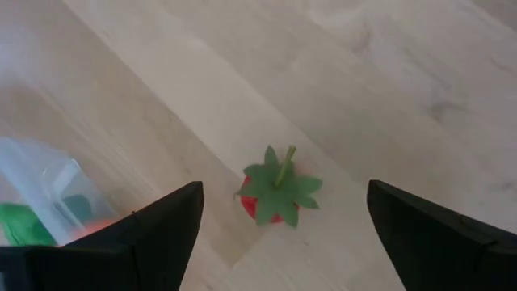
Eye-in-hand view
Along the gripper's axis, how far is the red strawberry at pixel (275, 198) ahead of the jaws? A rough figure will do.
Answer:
2 centimeters
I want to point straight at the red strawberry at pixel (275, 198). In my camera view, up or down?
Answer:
down
